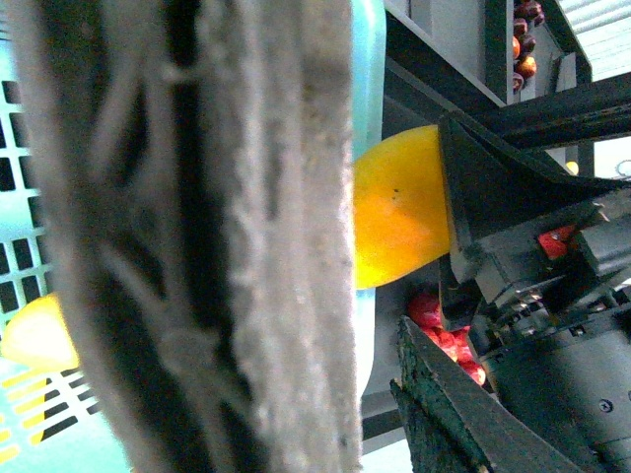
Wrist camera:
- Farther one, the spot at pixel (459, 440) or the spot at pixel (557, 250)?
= spot at pixel (557, 250)
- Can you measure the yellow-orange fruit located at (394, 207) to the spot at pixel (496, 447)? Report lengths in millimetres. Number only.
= 97
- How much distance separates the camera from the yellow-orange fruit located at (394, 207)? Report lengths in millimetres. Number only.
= 147
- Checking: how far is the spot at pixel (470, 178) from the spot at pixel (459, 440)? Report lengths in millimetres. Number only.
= 93
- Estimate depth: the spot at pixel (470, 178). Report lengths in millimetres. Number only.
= 136
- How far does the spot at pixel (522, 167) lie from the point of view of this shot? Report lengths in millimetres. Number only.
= 132
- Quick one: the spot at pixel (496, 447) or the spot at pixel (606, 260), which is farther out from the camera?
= spot at pixel (606, 260)
